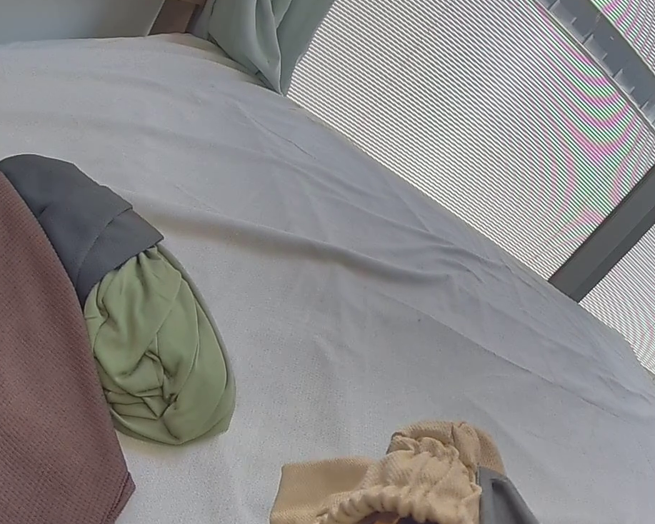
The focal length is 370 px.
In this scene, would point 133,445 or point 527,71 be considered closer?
point 133,445

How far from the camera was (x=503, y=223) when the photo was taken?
4.088 feet

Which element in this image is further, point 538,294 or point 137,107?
point 538,294

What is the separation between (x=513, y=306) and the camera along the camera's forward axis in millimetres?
755

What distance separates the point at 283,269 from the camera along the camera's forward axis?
0.434 metres

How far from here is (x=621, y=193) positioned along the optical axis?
1.116 meters

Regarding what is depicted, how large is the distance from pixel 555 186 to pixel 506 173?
0.683 feet

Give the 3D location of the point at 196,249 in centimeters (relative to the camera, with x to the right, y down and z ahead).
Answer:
(-13.2, -1.3, 38.3)

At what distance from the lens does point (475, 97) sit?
104.9 centimetres

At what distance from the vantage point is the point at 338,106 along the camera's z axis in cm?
112.4

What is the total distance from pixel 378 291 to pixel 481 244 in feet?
2.124

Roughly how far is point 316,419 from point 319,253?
24.1 cm

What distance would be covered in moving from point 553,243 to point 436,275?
0.921 m

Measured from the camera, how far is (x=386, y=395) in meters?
0.354

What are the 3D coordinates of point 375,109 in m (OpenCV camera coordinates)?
(0.129, -0.474, 1.114)

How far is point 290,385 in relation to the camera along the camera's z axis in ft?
1.033

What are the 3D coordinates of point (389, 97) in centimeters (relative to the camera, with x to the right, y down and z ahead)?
(16.8, -50.8, 108.9)

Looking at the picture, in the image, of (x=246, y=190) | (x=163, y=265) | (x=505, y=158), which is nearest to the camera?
(x=163, y=265)

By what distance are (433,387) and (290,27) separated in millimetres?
994

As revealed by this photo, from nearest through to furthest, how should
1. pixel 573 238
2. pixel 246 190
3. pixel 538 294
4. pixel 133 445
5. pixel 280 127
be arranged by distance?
pixel 133 445 → pixel 246 190 → pixel 280 127 → pixel 538 294 → pixel 573 238

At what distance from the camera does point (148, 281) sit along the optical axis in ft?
0.897

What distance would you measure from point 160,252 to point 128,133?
23.5 cm

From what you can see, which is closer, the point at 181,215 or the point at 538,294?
the point at 181,215
